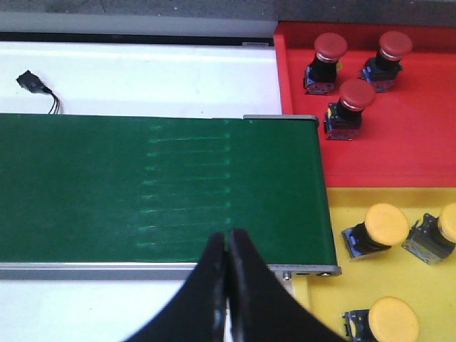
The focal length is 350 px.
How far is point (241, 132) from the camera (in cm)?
35.5
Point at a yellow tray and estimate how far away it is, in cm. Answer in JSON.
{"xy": [397, 274], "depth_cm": 36.0}
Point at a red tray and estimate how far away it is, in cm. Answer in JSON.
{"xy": [404, 147], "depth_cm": 43.1}
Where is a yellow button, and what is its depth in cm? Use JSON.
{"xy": [393, 320], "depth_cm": 27.0}
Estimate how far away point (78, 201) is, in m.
0.315
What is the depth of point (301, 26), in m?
0.470
